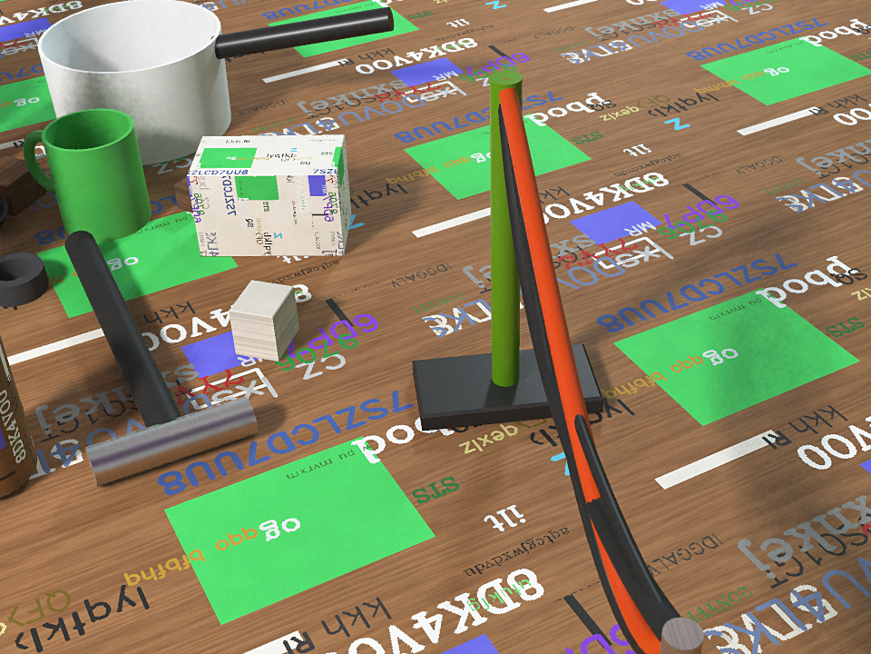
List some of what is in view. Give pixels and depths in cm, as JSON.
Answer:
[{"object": "block", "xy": [18, 185], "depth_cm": 108.0}]

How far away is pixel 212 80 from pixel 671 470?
602 mm

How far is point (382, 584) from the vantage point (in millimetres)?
733

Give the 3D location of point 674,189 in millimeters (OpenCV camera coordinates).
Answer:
(211, -121, 1087)

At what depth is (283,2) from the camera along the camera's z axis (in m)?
1.459

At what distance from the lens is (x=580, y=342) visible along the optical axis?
0.915 m

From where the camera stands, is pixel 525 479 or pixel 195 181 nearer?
pixel 525 479

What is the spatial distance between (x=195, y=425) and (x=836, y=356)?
458 mm

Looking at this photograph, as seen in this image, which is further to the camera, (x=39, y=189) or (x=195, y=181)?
(x=39, y=189)

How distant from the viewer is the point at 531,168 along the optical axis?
0.686 m

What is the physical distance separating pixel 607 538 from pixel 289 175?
526 mm

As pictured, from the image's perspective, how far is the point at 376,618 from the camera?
0.713 meters

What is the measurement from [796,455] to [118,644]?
0.443m

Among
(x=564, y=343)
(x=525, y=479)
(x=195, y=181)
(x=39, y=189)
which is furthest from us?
(x=39, y=189)

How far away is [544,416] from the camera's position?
84.4cm

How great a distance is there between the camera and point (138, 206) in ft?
3.451

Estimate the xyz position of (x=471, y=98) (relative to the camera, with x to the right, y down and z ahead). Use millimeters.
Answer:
(36, -230, 1241)

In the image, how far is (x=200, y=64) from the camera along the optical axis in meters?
1.133
